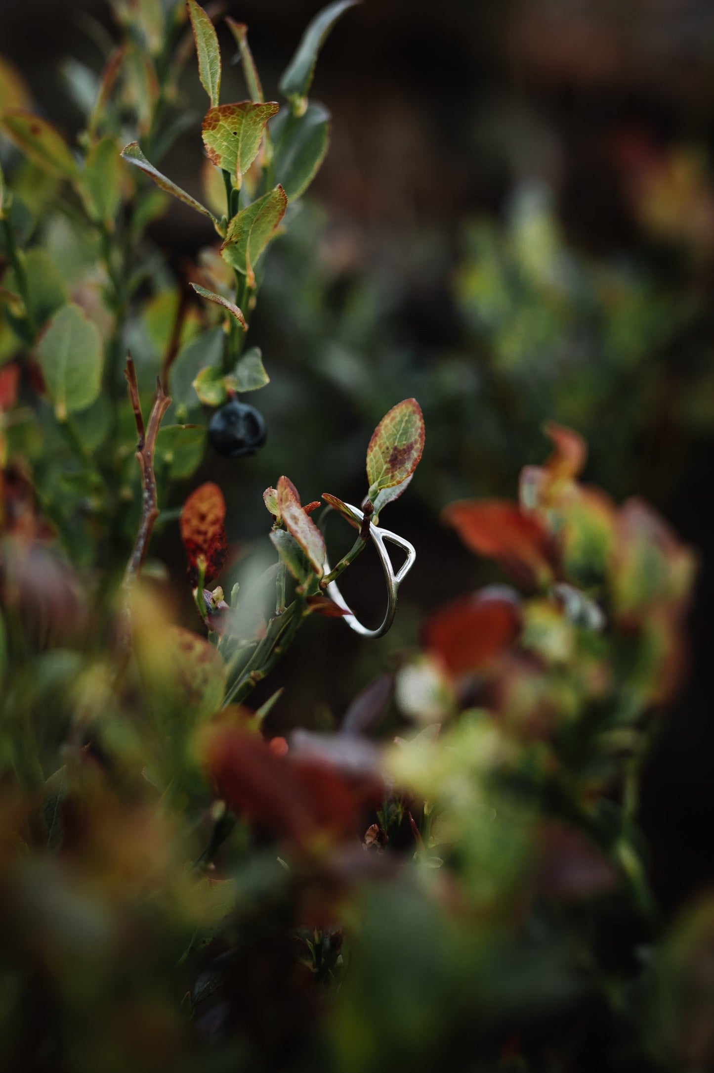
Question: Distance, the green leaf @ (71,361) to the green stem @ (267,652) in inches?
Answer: 2.9in.

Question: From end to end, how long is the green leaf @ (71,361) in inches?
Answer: 0.8in.

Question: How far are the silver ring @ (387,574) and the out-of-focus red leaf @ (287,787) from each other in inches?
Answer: 1.5in.

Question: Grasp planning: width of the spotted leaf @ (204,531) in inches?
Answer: 0.3in.

